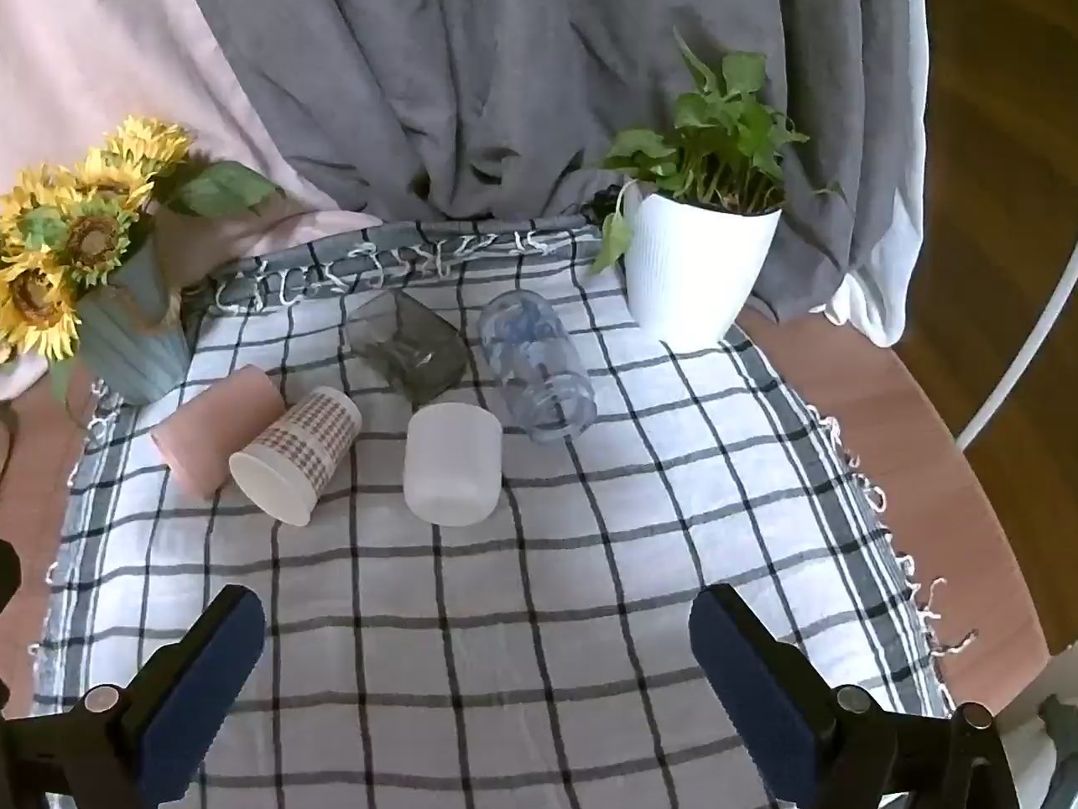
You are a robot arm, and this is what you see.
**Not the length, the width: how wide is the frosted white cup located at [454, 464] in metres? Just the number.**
0.065

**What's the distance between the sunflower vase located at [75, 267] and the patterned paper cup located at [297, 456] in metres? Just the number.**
0.230

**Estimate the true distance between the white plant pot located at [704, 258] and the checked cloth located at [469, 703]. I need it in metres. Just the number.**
0.365

